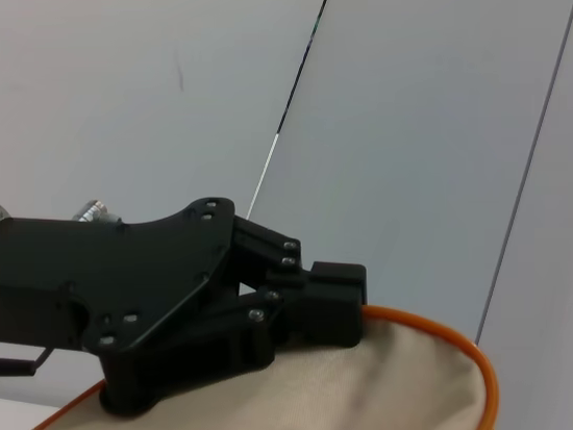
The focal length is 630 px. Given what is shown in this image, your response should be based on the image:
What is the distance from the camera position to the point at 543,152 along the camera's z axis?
698 millimetres

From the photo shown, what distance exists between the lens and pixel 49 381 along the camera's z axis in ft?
2.625

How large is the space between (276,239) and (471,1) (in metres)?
0.670

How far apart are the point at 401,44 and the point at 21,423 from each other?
0.623m

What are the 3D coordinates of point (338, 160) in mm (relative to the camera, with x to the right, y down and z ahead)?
(65, -69, 796)

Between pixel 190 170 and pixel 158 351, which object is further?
pixel 190 170

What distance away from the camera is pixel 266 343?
0.570 ft

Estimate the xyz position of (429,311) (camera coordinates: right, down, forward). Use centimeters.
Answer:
(16.0, 10.8, 70.0)

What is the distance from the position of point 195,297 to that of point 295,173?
647 mm

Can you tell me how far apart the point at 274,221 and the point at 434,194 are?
208 mm

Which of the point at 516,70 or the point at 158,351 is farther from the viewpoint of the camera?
the point at 516,70

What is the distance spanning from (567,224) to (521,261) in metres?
0.062

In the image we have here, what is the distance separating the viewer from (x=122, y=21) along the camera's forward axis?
803 mm

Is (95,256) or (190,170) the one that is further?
(190,170)

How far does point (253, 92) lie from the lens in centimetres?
84.2

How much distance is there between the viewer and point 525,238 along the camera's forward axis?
2.239ft

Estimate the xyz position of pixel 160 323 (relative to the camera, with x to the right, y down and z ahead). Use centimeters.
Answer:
(-3.3, 2.8, 16.7)

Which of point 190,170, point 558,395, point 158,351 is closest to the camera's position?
point 158,351

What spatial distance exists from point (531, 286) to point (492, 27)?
0.312m

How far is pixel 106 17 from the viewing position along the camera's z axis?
792mm

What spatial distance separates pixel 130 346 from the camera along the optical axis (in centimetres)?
16.1

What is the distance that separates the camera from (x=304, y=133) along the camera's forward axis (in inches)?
32.45

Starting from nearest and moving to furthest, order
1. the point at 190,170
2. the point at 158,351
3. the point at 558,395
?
the point at 158,351, the point at 558,395, the point at 190,170
